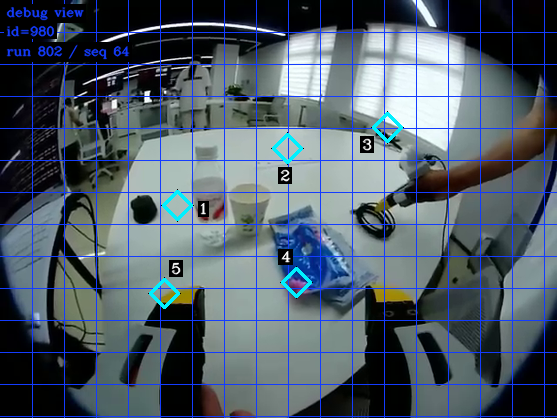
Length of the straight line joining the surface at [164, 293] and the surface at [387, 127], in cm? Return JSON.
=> {"answer_cm": 303.0}
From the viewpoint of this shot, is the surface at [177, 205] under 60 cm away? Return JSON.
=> {"answer": true}
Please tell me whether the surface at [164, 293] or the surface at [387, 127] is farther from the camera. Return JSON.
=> {"answer": "surface at [387, 127]"}
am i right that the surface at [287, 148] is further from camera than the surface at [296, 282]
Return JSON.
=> {"answer": true}
